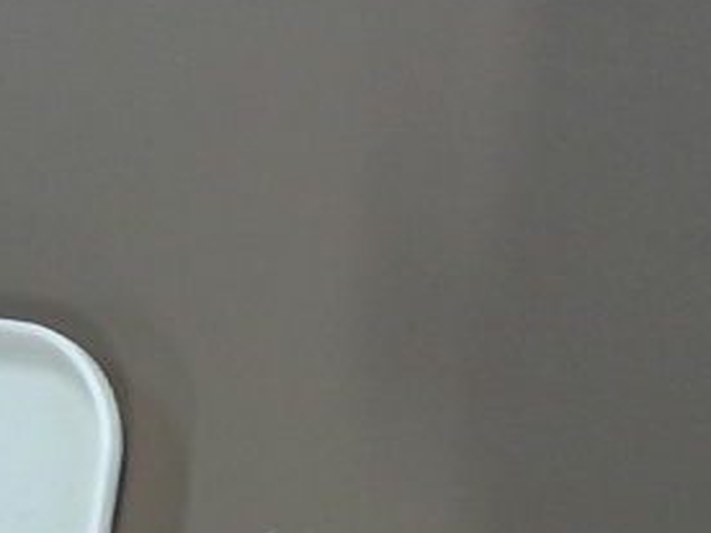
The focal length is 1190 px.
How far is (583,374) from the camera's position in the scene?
289mm

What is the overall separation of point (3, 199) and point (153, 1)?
0.07 meters

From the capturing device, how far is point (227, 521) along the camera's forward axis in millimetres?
321

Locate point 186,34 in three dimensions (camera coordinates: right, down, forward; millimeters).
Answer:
(-48, -65, 353)

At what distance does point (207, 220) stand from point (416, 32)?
0.254 feet

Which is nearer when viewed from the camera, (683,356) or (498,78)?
(683,356)

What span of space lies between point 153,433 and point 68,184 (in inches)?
3.16

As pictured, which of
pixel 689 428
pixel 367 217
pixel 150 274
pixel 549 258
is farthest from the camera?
pixel 150 274

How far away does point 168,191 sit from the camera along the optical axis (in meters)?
0.35

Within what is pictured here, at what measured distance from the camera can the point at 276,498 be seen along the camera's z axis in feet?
1.04

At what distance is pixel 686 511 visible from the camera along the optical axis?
0.897 feet

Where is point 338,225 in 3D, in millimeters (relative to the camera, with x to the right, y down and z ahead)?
(-4, -11, 324)

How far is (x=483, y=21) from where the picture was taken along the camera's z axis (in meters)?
0.32

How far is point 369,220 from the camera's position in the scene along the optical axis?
320 mm

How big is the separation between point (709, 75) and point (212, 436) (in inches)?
6.31

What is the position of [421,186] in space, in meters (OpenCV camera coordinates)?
(0.017, -0.021, 0.316)

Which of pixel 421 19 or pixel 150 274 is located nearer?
pixel 421 19

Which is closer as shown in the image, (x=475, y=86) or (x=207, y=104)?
(x=475, y=86)

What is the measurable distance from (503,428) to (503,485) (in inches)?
0.56

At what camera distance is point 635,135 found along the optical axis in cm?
29.5

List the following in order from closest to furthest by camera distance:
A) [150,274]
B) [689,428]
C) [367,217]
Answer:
1. [689,428]
2. [367,217]
3. [150,274]

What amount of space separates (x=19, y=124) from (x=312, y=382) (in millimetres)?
127

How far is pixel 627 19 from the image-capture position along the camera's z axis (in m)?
0.30
